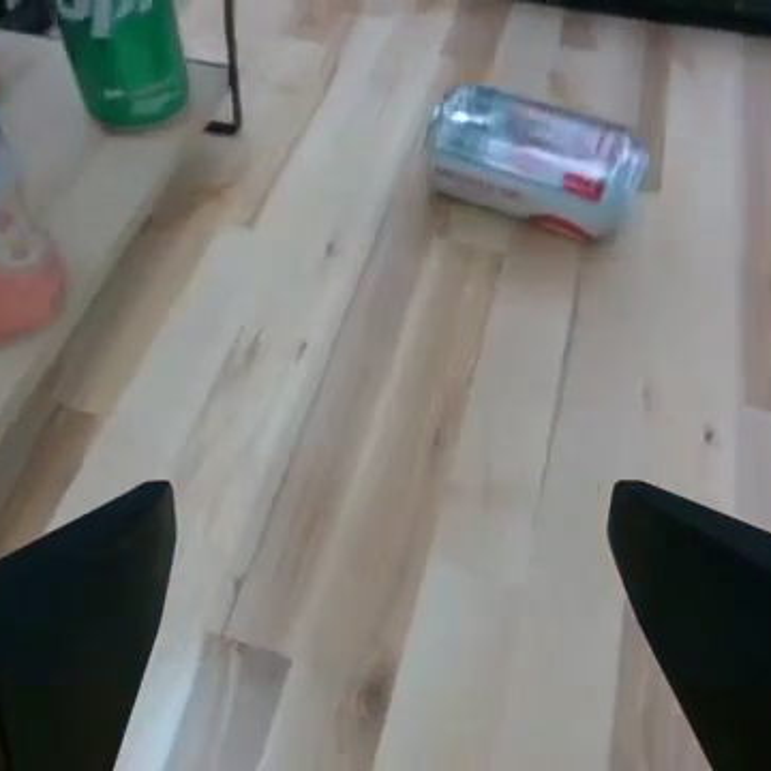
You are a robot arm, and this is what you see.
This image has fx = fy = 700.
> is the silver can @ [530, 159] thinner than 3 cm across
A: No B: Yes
A
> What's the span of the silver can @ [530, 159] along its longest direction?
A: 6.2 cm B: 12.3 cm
B
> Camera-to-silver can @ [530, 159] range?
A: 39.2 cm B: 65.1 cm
A
